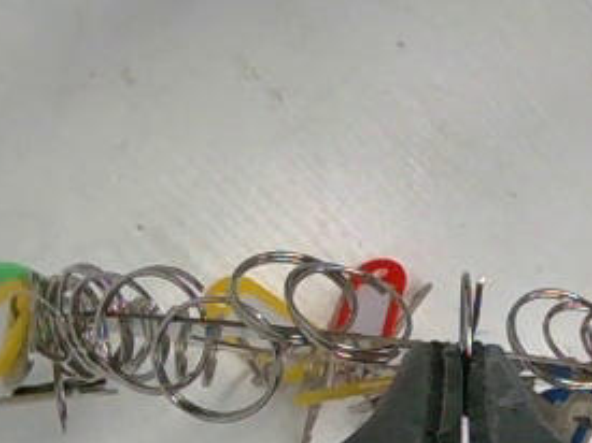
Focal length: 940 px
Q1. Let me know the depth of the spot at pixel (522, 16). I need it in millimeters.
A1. It's about 386 mm away.

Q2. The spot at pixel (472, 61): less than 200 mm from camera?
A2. No

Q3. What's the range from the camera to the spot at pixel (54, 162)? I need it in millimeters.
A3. Approximately 343 mm.

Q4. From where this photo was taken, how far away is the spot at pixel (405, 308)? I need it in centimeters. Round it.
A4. I'd say 35 cm.

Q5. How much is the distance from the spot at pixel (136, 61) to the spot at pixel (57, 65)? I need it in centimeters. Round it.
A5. 3 cm

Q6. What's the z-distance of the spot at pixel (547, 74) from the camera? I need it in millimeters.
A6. 384 mm.

